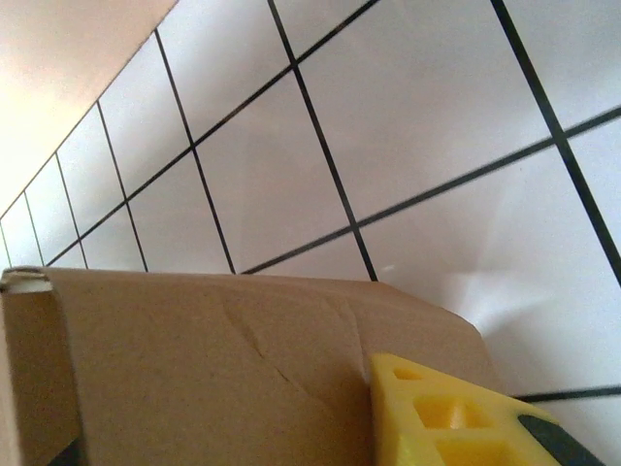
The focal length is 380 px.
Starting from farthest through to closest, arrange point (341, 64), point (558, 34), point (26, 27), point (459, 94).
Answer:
point (26, 27) > point (341, 64) > point (459, 94) > point (558, 34)

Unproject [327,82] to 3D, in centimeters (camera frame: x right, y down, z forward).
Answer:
(0.9, -8.4, 20.8)

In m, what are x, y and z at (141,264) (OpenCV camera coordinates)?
(-0.145, 0.024, 0.327)

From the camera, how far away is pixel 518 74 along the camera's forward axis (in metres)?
0.157

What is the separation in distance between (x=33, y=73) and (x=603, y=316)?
38.9cm

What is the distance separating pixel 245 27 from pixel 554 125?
18.4 centimetres

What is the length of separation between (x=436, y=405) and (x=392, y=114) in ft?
0.497

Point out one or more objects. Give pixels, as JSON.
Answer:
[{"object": "creased cardboard panel", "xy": [223, 379]}]

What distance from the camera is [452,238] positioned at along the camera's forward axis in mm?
178

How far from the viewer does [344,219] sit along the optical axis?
8.28 inches

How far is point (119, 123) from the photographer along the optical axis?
1.069 feet

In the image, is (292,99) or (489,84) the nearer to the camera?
(489,84)

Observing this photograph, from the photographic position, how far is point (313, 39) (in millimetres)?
210

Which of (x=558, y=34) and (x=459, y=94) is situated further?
(x=459, y=94)

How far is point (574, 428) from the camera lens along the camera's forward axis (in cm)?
15.7

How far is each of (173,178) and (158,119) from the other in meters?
0.048

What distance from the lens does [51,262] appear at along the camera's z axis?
16.90 inches

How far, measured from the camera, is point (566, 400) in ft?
0.520
